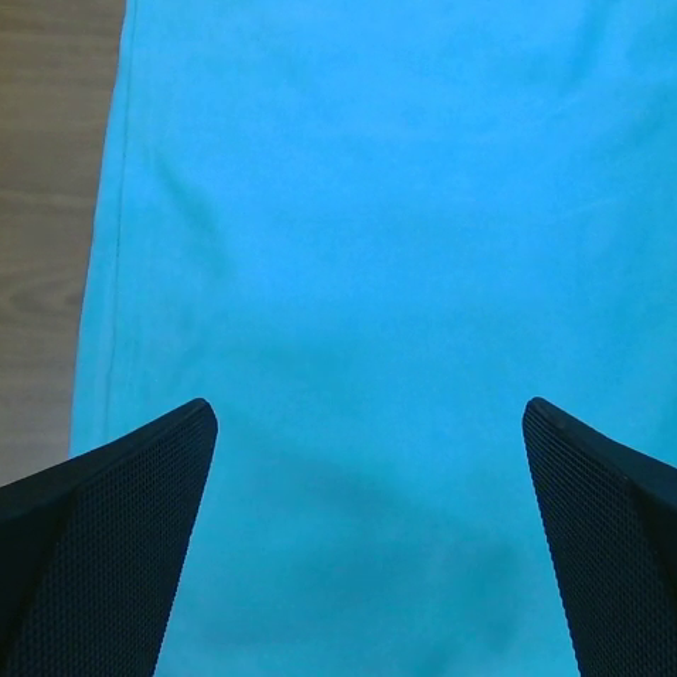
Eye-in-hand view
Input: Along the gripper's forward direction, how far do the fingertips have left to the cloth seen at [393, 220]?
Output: 14.5 centimetres.
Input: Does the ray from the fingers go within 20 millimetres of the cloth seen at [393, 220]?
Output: No.
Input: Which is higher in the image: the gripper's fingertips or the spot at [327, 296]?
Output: The spot at [327, 296].
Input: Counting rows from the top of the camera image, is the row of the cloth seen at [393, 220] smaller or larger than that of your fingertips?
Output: Smaller.
